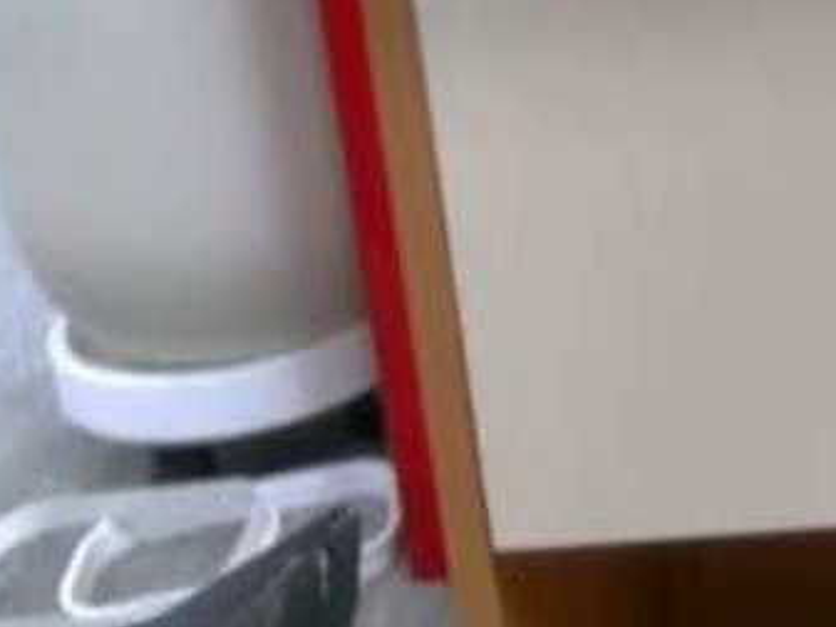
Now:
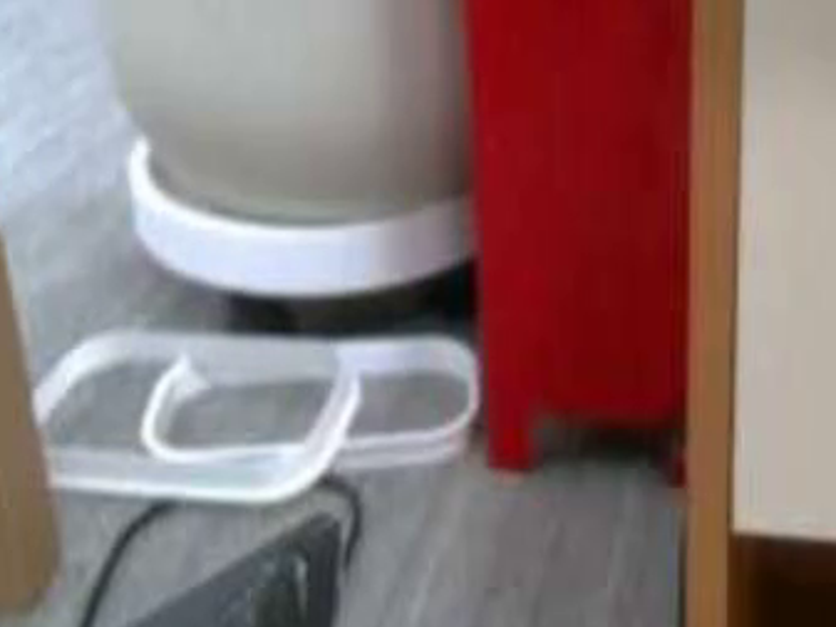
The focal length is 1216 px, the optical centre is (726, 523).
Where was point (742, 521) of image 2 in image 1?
[505, 538]
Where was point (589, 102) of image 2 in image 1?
hidden
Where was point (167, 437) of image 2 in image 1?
[88, 597]
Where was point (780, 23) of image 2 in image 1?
out of view
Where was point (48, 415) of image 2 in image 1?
out of view
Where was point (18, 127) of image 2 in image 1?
out of view
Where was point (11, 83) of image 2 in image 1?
out of view
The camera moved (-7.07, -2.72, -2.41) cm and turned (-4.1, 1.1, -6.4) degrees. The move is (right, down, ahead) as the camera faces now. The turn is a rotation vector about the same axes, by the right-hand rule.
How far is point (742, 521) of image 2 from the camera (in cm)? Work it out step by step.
In image 1: (505, 538)
Lens distortion: small
Corrected for the turn = (505, 538) rotated by (4.1, -1.1, 6.4) degrees = (485, 425)
Shift in x = 485 - 742 = -257 px
Pixels from centre = 485 - 726 = -241 px
Depth = (focal length × move right - pixels from centre × move ahead) / shift = (1216 × (-7.07) - (-241) × (-2.41)) / (-257) = (-8597.12 - 580.81) / (-257) = -9177.93 / (-257) = 35.7 cm
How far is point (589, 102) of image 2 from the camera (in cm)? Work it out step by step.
In image 1: hidden, so can't triangulate
Estimated depth ≈ 80.6 cm
